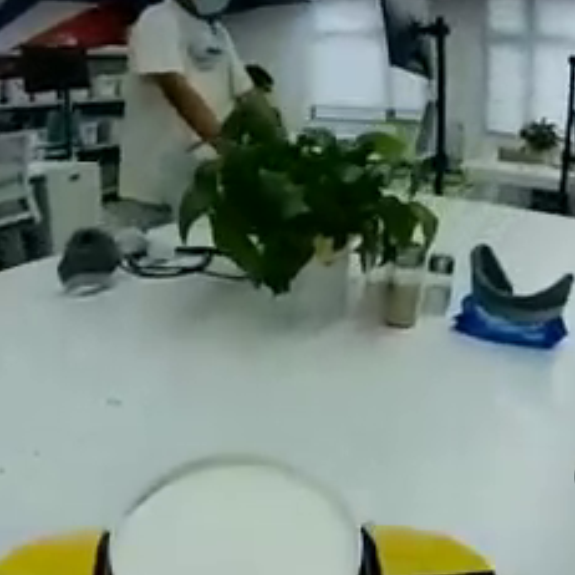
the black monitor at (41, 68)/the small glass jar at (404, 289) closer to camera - The small glass jar
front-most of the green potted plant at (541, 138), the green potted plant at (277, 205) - The green potted plant at (277, 205)
